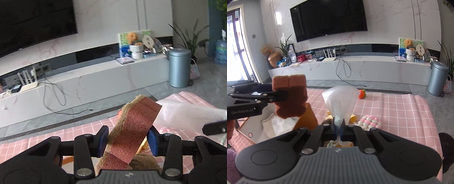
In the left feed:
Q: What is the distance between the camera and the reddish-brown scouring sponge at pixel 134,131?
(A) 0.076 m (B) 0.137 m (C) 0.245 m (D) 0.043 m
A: B
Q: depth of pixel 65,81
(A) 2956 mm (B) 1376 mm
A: B
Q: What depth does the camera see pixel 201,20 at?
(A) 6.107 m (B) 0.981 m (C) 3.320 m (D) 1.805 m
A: D
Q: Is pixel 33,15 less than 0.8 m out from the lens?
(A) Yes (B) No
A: B
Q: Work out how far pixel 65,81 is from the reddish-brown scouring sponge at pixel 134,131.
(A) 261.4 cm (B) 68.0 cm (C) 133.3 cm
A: C
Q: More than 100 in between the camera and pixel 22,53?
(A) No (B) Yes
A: A
